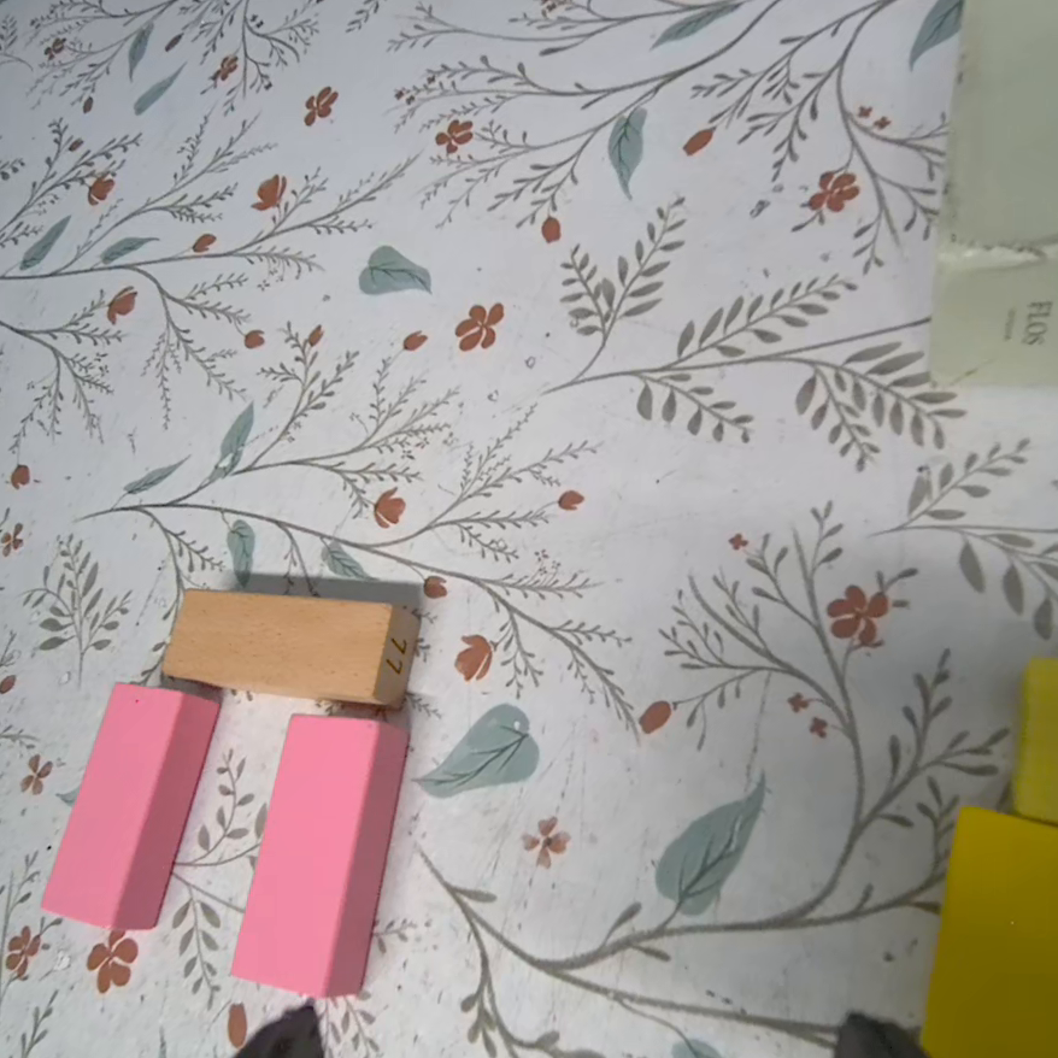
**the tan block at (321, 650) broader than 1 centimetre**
yes

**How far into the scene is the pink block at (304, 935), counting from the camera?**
The camera is separated from the pink block at (304, 935) by 19.1 centimetres.

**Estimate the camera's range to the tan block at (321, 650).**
The z-distance from the camera to the tan block at (321, 650) is 21.7 centimetres.

